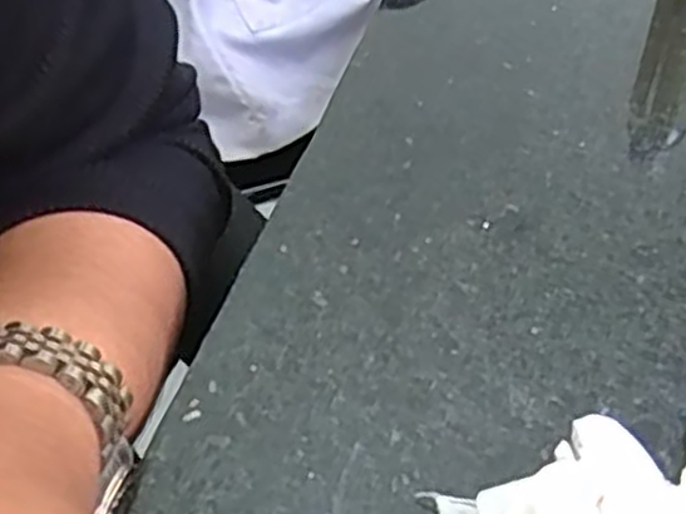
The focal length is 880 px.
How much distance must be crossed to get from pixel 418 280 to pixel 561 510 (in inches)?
3.22

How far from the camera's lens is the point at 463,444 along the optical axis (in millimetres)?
200

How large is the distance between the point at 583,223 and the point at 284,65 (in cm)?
57.2

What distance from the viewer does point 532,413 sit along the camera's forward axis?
20.5cm

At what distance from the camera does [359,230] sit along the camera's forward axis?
25.1 cm

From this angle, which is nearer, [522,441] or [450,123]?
[522,441]

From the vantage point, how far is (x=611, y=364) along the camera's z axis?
0.216 meters

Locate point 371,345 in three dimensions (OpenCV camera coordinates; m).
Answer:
(0.008, 0.022, 0.221)

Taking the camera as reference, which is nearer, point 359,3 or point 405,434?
point 405,434

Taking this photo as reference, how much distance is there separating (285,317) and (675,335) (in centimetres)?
10.1

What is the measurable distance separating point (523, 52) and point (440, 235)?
0.111m

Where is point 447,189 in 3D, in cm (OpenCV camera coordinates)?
(3.2, -2.0, 26.4)

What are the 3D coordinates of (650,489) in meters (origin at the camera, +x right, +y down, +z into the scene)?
(0.065, 0.049, 0.182)

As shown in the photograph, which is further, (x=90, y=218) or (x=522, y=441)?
(x=90, y=218)

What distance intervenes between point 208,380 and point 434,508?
0.200 ft

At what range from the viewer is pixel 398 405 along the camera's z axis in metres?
0.208

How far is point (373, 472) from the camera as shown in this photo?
0.195m

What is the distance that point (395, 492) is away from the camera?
7.55 inches

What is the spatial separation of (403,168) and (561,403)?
9.6 centimetres

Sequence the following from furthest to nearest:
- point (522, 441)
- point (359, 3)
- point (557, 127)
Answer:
point (359, 3) → point (557, 127) → point (522, 441)

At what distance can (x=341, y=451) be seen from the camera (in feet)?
0.653

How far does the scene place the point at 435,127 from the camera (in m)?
0.288

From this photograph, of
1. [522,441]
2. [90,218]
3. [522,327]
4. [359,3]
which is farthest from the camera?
[359,3]
